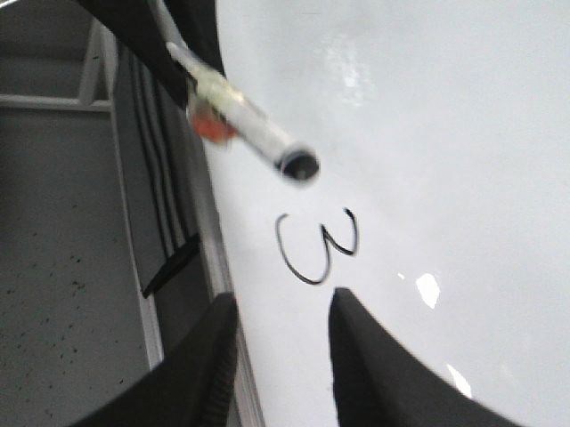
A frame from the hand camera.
Okay, the spot at (511, 170) versus the spot at (452, 410): which one's closer to the camera? -> spot at (452, 410)
Okay, the spot at (25, 336) versus the spot at (333, 40): which one's closer to the camera? -> spot at (333, 40)
Okay, the spot at (437, 117) versus the spot at (78, 213): which one's closer to the camera? -> spot at (437, 117)
